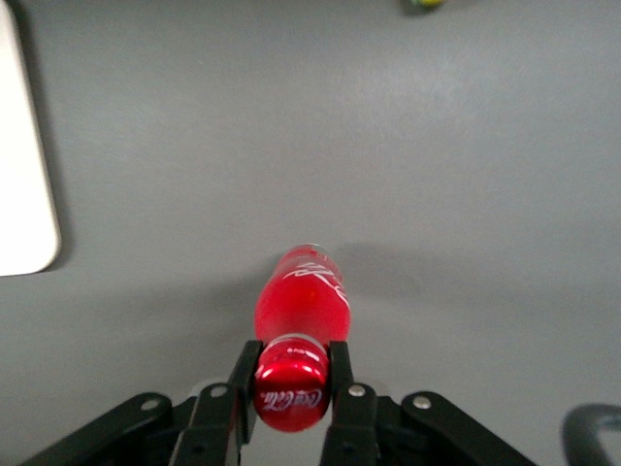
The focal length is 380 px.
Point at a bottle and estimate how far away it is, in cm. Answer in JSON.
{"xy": [303, 306], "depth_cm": 16.4}
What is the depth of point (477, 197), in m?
0.35
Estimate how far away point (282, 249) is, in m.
0.36
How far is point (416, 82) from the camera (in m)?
0.34
